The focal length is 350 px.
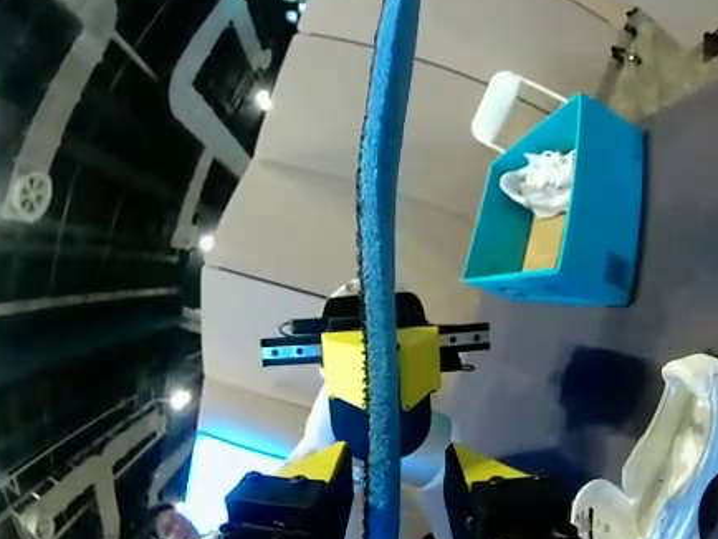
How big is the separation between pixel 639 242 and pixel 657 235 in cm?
3.7

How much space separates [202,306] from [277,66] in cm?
486.7

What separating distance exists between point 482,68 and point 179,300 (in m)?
5.604

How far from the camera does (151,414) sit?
493.2cm

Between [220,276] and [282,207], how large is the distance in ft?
1.594

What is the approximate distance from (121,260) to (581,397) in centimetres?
516.0

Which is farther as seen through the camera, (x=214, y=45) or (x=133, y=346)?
(x=133, y=346)

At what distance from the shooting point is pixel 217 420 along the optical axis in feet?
6.376

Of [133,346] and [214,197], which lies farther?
[214,197]

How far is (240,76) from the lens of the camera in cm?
483.3

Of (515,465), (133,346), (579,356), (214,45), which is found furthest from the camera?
(133,346)

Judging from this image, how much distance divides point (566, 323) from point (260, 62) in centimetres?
597.0

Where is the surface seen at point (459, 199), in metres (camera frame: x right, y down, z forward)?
(0.565, -0.416, 1.928)

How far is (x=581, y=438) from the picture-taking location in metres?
0.380

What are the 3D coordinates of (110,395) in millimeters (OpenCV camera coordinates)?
(-3854, 1705, 4037)

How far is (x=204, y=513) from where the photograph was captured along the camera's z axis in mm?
1664

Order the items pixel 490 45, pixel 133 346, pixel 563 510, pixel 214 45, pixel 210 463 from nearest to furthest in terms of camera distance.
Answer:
1. pixel 563 510
2. pixel 490 45
3. pixel 210 463
4. pixel 214 45
5. pixel 133 346

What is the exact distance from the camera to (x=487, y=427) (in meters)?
0.675

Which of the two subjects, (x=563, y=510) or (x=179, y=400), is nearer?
(x=563, y=510)

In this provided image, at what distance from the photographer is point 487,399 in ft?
2.373

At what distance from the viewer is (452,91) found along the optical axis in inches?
68.82

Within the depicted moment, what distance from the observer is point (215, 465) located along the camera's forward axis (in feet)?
5.919

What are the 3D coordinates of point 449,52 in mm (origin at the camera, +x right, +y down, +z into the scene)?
(458, -1253, 1652)
